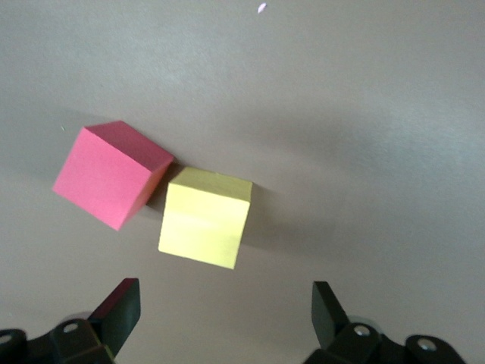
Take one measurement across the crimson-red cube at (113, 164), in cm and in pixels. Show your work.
Actual span ~ 8.1 cm
Endpoints: (85, 210), (136, 130)
Apparent span = sqrt((136 - 85)**2 + (210 - 130)**2) = 95 px
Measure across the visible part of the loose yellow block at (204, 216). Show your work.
Actual span ~ 6.4 cm
Endpoints: (164, 206), (244, 226)
Apparent span = sqrt((244 - 164)**2 + (226 - 206)**2) = 82 px
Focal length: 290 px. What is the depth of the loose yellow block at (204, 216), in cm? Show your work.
Depth = focal length * actual span / apparent span = 290 * 6.4 / 82 = 22.6 cm
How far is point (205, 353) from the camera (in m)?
0.342
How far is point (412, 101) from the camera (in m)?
0.254
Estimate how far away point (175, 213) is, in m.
0.229
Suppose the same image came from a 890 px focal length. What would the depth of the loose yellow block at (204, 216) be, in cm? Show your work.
Depth = focal length * actual span / apparent span = 890 * 6.4 / 82 = 69.5 cm
